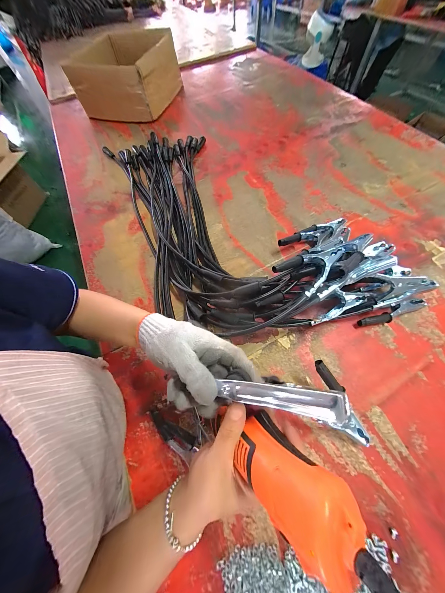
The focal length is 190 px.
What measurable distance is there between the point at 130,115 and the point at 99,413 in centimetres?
117.6

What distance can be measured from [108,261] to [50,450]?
0.466m

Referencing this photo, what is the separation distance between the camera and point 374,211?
1.803 feet

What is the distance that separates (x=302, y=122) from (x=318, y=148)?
0.736 ft

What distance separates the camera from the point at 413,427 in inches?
13.04

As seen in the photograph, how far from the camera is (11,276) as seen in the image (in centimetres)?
22.1

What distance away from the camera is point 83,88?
830 millimetres

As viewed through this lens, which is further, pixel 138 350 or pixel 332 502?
pixel 138 350

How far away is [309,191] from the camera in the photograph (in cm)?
60.3

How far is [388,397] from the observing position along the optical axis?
353mm

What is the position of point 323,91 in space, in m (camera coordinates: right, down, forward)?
(0.460, -0.933, 0.871)

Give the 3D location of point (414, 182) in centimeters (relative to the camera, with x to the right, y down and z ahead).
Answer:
(59.3, -35.3, 59.0)

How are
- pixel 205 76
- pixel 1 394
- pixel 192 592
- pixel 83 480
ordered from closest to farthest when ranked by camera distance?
pixel 1 394 < pixel 83 480 < pixel 192 592 < pixel 205 76

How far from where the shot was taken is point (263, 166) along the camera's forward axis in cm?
67.4

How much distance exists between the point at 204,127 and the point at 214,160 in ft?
0.741

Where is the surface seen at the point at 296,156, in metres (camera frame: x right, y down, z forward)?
(0.273, -0.515, 0.704)

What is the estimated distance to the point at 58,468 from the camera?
166mm

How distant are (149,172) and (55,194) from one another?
2.153 metres

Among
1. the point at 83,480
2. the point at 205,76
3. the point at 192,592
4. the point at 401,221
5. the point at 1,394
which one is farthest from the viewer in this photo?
the point at 205,76

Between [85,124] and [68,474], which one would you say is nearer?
[68,474]

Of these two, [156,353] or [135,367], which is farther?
[135,367]

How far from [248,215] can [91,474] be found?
60.2 cm

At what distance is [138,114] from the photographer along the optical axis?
844mm
